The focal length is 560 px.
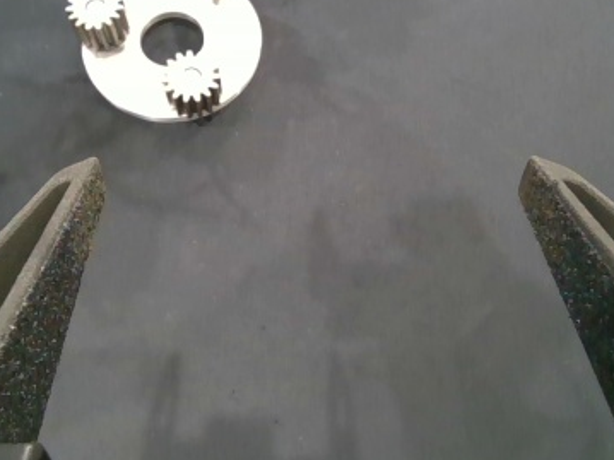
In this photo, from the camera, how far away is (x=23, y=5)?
16.61 inches

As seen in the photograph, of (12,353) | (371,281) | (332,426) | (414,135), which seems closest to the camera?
(12,353)

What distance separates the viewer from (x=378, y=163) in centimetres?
40.7

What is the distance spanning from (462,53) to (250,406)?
308mm

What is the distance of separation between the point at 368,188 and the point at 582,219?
298 millimetres

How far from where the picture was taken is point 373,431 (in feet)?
1.17

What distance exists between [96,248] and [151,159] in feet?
0.24

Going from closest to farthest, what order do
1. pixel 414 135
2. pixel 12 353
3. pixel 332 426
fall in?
pixel 12 353 < pixel 332 426 < pixel 414 135

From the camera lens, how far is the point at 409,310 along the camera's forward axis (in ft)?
1.25

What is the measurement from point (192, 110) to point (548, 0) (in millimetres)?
307

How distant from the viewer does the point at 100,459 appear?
33.5 cm

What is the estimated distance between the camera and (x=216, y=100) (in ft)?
1.29

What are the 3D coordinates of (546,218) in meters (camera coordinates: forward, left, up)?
(0.118, -0.049, 0.003)

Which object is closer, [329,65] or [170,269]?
[170,269]

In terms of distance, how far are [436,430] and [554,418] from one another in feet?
0.25

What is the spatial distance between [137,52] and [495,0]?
0.957 feet

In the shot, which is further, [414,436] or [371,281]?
[371,281]

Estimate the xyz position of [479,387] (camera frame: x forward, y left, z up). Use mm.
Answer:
(369, -109, -100)

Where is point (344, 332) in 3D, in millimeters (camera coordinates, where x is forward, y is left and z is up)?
(371, -24, -67)

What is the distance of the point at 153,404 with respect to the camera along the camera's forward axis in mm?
347

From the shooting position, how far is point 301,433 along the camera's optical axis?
35.1cm

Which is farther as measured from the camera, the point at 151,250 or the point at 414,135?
the point at 414,135

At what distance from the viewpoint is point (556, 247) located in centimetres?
11.3
